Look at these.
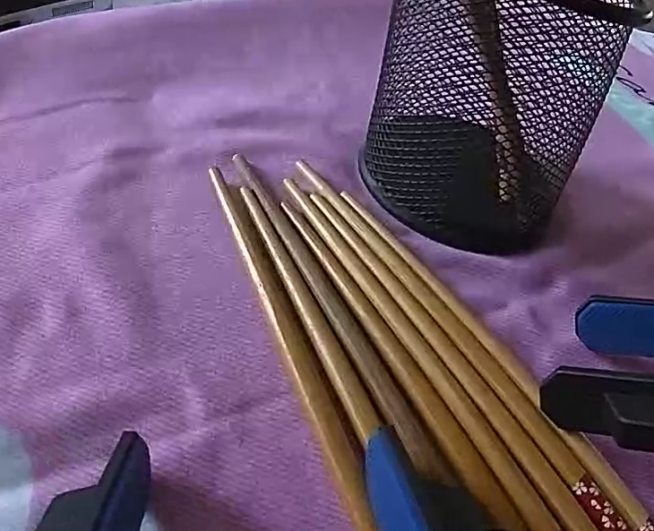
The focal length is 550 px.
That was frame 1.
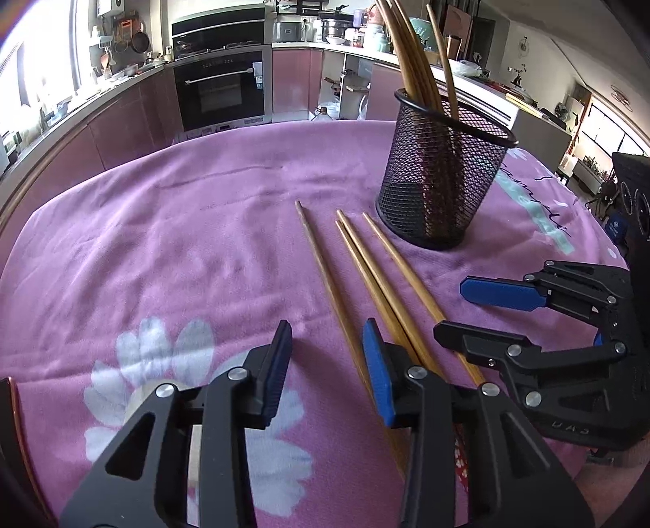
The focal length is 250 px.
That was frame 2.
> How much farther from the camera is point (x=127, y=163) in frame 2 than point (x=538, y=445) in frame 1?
8.3 centimeters.
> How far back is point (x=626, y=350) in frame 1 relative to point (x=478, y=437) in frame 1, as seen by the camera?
About 2.2 centimeters.
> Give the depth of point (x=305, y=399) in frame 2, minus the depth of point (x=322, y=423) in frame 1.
-2.4 centimeters.
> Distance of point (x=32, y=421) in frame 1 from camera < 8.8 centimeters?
Nope.
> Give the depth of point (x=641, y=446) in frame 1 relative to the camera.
About 10.7 centimeters.
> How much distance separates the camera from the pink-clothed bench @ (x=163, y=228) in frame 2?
About 16.3 centimeters.
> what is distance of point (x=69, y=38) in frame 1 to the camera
About 24.0 centimeters.
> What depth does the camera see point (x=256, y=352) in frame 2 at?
About 9.4 centimeters.
